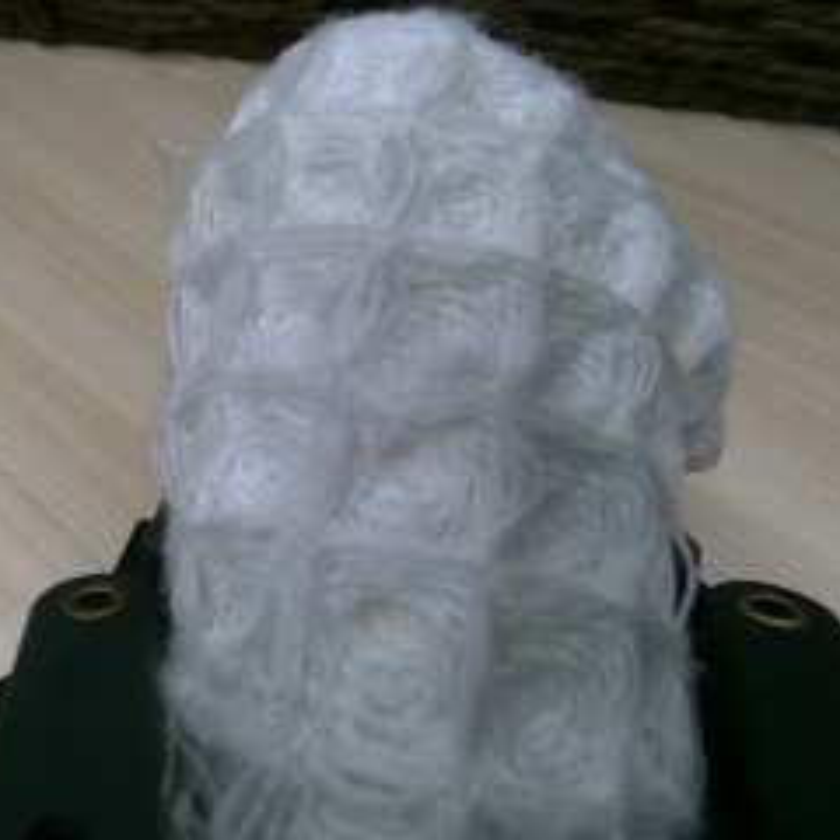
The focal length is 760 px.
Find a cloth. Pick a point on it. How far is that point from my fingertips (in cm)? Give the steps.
Where the fingertips would meet: at (370, 464), depth ~ 11.2 cm
Cloth: at (425, 456), depth ~ 6.3 cm
Ahead = object depth - fingertip depth = 6.3 - 11.2 = -4.9 cm
Right of the fingertips ~ 0.1 cm
Down from the fingertips ~ -0.4 cm
Straight-line distance = sqrt(ahead**2 + right**2 + down**2) = sqrt((-4.9)**2 + 0.1**2 + (-0.4)**2) = 4.9 cm
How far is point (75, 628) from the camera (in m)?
0.071
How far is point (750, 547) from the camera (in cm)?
13.0
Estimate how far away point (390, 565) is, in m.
0.061
